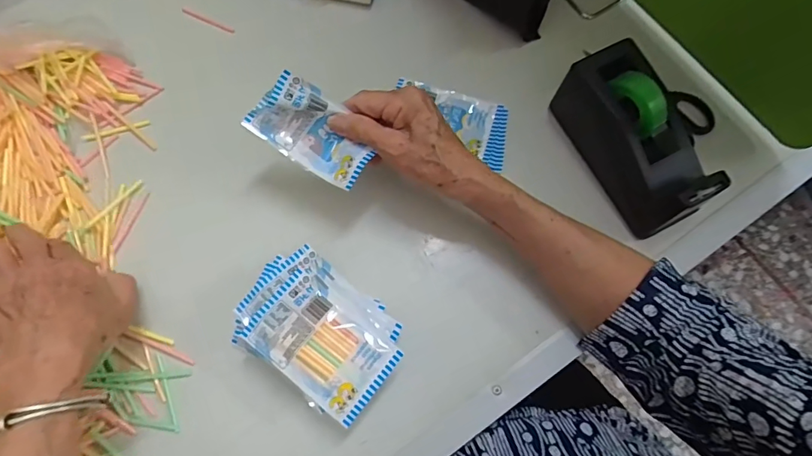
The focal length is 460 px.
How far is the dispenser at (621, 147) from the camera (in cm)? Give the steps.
Opposite edges: (590, 54), (697, 211)
True size ≈ 15.8 cm
Size in pixels = √((697 − 590)² + (211 − 54)²) = 190 px
Distance = focal length × true size / size in pixels = 460 × 15.8 / 190 = 38.3 cm
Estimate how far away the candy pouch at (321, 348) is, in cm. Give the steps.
Opposite edges: (273, 293), (382, 384)
True size ≈ 10.5 cm
Size in pixels = √((382 − 273)² + (384 − 293)²) = 142 px
Distance = focal length × true size / size in pixels = 460 × 10.5 / 142 = 34.0 cm
